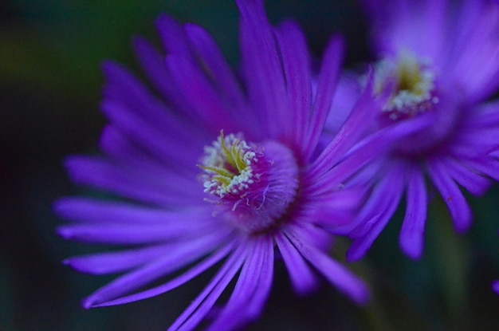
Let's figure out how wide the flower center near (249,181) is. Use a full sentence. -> To fit around the flower center near (249,181), the fingers should spread 12 mm.
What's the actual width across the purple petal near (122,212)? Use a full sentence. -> The real width of the purple petal near (122,212) is roughly 3 mm.
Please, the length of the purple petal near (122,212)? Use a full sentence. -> Judging from the image, the purple petal near (122,212) is about 20 mm long.
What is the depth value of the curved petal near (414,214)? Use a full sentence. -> The distance from the camera to the curved petal near (414,214) is 112 mm.
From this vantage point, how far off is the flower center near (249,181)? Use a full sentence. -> In this image, the depth of the flower center near (249,181) is roughly 124 mm.
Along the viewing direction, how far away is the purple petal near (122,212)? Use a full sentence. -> The distance from the camera to the purple petal near (122,212) comes out to 134 mm.
